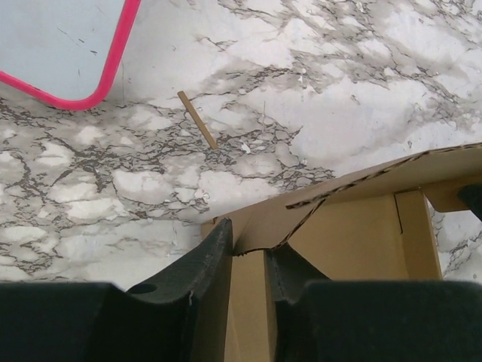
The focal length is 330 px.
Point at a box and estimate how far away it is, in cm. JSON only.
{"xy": [352, 222], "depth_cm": 28.8}
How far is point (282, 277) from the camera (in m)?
0.081
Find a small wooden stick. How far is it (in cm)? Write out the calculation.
Pixel: (210, 139)
Edges: (179, 91), (215, 148)
Span in the image = √((215 − 179)² + (148 − 91)²) = 67 px
Real span ≈ 5.0 cm
Distance from the camera = focal length × real span / span in the image = 330 × 5.0 / 67 = 24.6 cm
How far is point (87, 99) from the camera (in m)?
0.183
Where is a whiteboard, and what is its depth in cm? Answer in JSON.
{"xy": [44, 44], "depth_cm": 16.5}
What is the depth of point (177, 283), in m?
0.077
